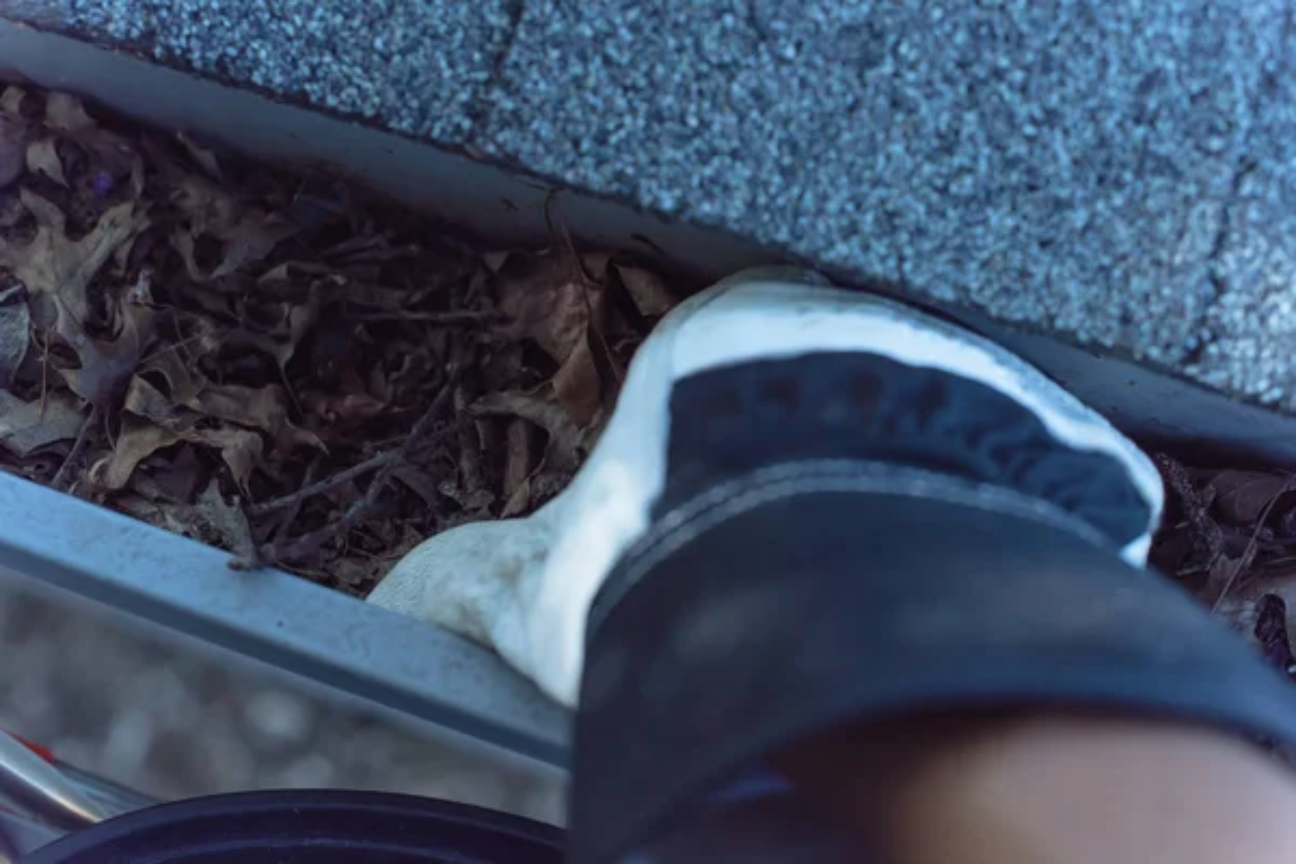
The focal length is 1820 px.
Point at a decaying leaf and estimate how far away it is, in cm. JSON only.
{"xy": [558, 325], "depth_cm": 62.2}
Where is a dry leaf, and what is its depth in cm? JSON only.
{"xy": [165, 437], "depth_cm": 61.4}
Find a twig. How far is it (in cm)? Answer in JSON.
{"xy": [342, 476], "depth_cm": 60.9}
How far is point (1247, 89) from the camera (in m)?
0.513
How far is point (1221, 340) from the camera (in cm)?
51.9
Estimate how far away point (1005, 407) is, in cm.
49.4
